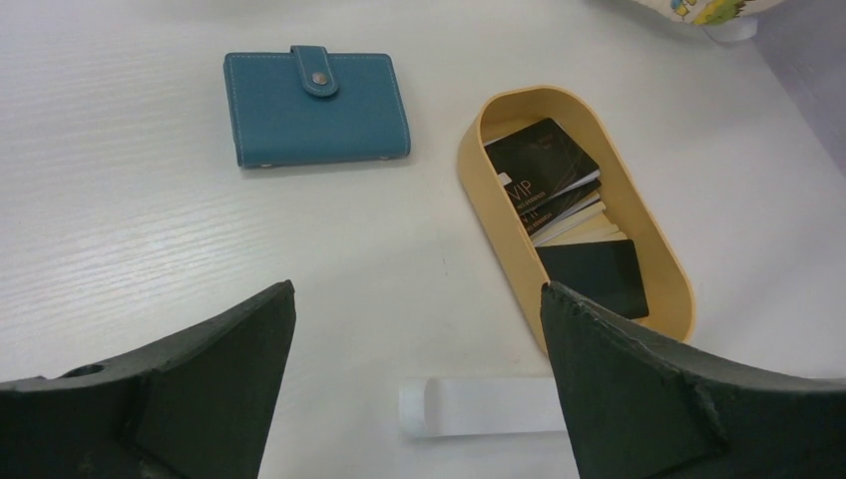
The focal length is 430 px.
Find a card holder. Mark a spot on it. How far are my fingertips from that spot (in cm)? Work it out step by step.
Where the fingertips would meet: pixel (416, 289), depth ≈ 15.0 cm
Card holder: pixel (315, 100), depth ≈ 26.0 cm
Ahead = object depth - fingertip depth = 26.0 - 15.0 = 11.0 cm
Right of the fingertips ≈ -6.2 cm
Down from the fingertips ≈ -10.2 cm
Total distance = √(ahead² + right² + down²) = √(11.0² + (-6.2)² + (-10.2)²) = 16.2 cm
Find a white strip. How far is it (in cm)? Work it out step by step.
Position in the image: (450, 406)
Opposite edges: (482, 378), (482, 433)
Size in pixels = 433 - 378 = 55 px
Real size ≈ 2.8 cm
Depth = focal length × real size / size in pixels = 430 × 2.8 / 55 = 21.9 cm
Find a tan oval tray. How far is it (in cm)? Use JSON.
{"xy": [515, 109], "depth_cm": 29.7}
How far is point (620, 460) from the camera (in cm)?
9.1
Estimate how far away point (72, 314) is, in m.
0.204
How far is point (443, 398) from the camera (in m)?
0.227
